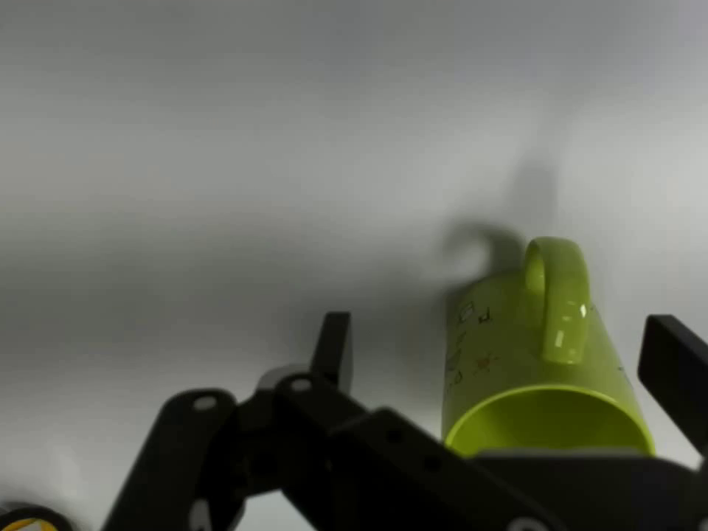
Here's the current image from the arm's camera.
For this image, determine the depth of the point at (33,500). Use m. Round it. 0.45 meters
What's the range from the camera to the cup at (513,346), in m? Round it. 0.22 meters
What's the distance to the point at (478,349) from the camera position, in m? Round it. 0.24 meters
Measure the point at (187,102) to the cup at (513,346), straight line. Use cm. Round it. 19 centimeters
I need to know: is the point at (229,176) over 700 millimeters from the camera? no
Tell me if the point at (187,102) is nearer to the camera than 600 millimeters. yes
